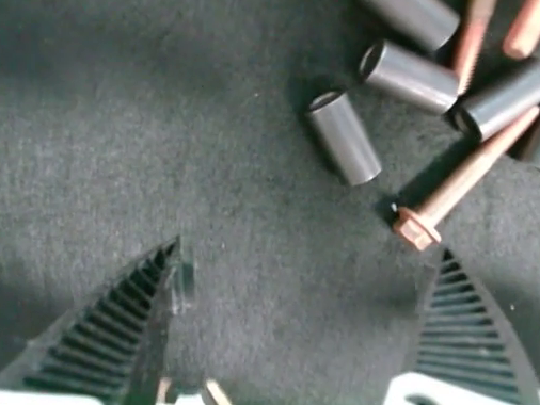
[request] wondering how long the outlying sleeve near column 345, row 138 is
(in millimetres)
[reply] That's around 36 mm.
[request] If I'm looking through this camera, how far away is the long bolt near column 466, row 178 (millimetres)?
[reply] Its depth is about 187 mm.
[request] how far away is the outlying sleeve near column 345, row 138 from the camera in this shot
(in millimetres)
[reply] It's 175 mm away.
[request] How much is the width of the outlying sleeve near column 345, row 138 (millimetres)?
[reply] Maybe 16 mm.
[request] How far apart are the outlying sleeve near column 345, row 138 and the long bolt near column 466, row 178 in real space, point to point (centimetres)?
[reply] Around 5.3 cm, point to point.
